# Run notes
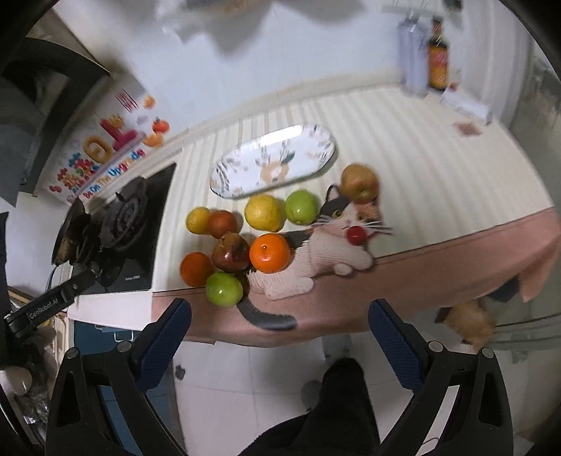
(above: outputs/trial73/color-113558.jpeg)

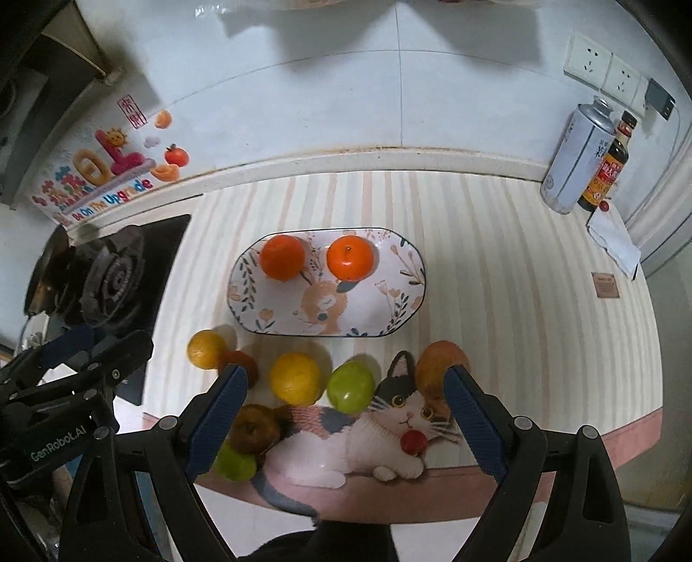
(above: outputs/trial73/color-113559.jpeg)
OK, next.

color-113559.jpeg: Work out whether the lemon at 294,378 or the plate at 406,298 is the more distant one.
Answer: Given the lemon at 294,378 and the plate at 406,298, the farther one from the lens is the plate.
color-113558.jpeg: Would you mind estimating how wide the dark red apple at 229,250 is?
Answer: The dark red apple at 229,250 has a width of 6.3 cm.
